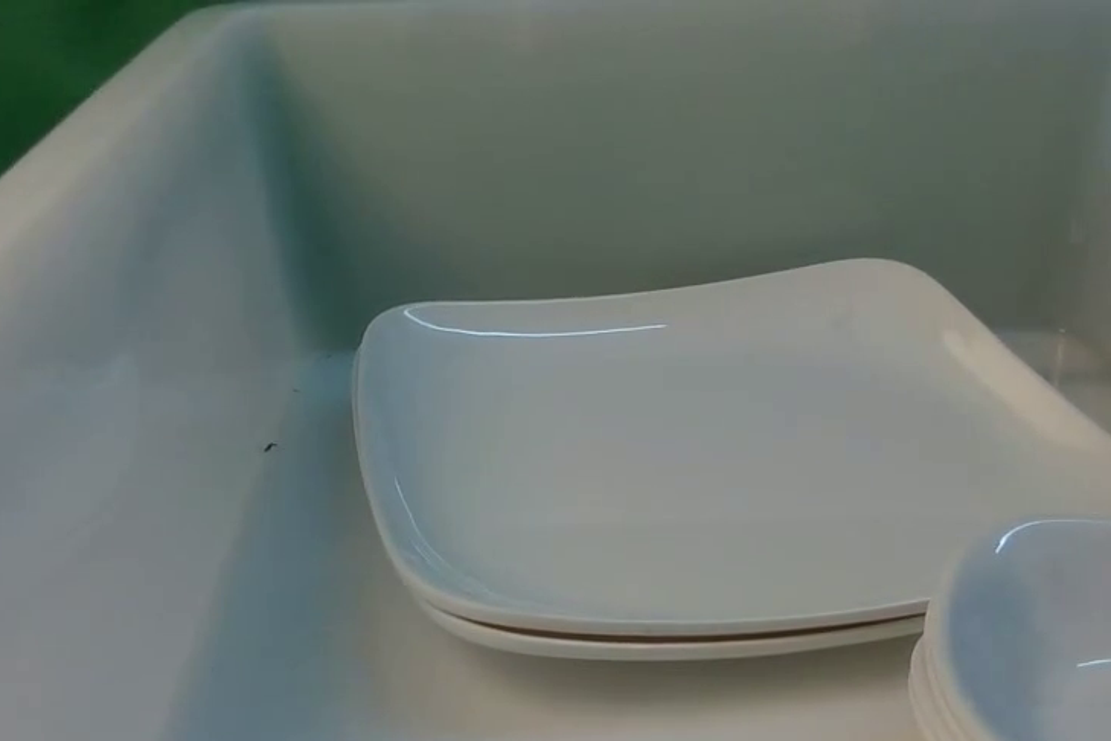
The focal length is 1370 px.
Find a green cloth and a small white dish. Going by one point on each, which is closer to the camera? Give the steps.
Green cloth: pixel (9, 58), depth ≈ 59.8 cm
Small white dish: pixel (706, 459), depth ≈ 47.7 cm
Compare the depths: 47.7 < 59.8
Answer: small white dish
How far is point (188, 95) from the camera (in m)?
0.468
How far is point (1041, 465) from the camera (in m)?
0.453
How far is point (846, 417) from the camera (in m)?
0.496
